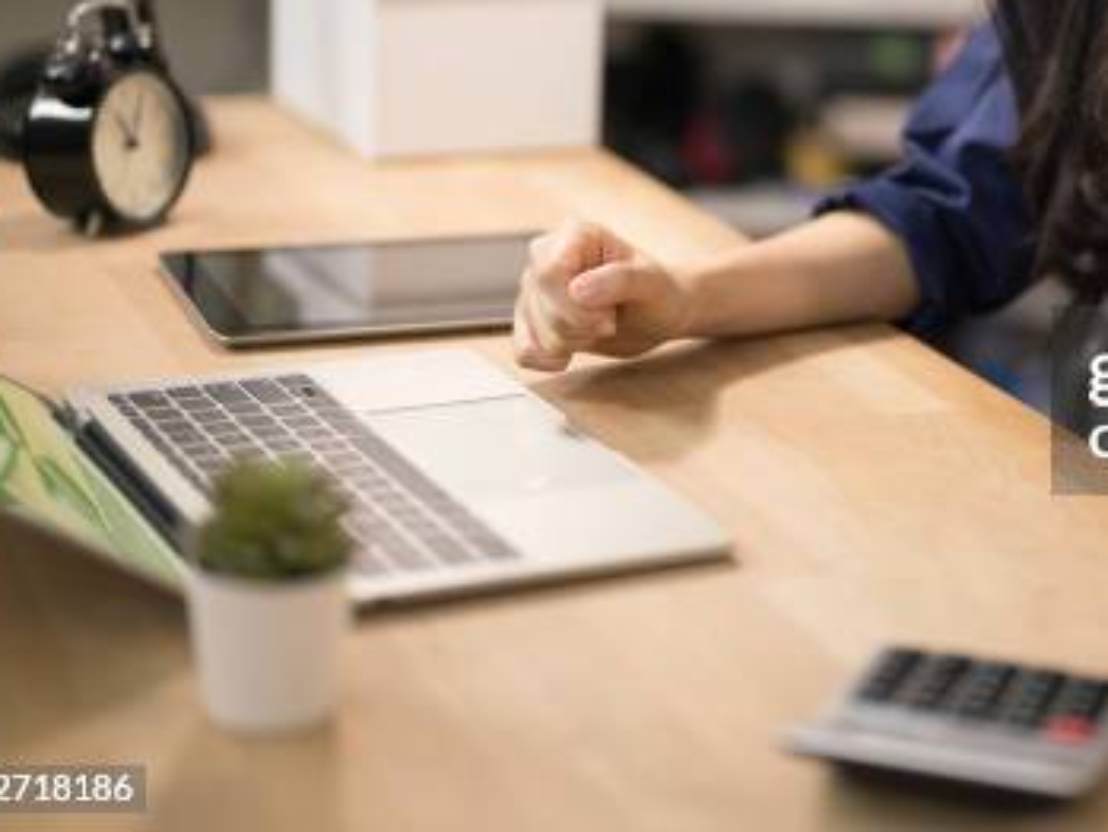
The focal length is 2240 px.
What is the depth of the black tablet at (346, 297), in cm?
149.7
